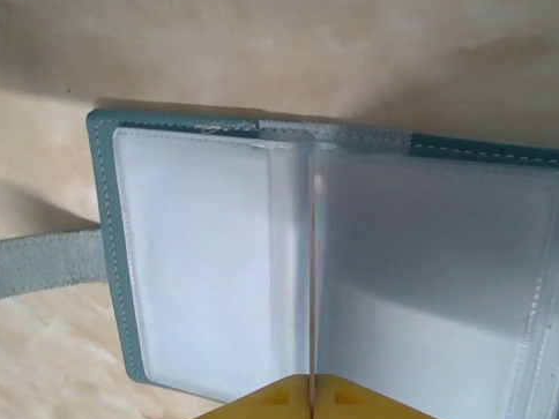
Query: How far above or below the gripper's pointing line does the sleeve at 439,256 sit in the in-hand camera?
Result: Up: 1.2 centimeters.
Query: Left or right of the claw is the sleeve at 439,256?
Result: Right.
Query: How far in the gripper's pointing direction does the sleeve at 439,256 lie beyond the fingertips?
Result: 3.8 centimeters.
